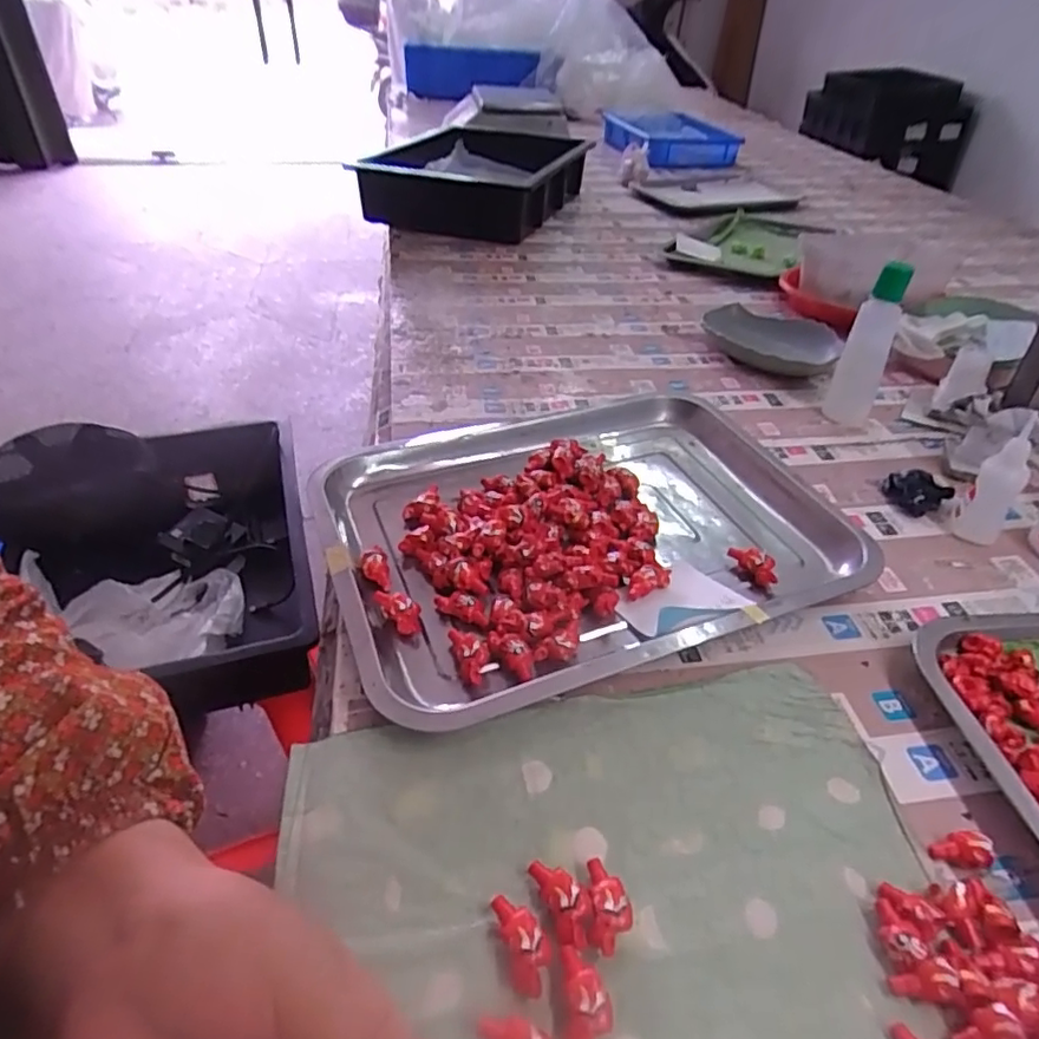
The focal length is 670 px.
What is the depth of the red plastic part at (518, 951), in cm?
27.9
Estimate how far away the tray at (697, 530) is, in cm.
48.4
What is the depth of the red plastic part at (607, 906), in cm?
29.1
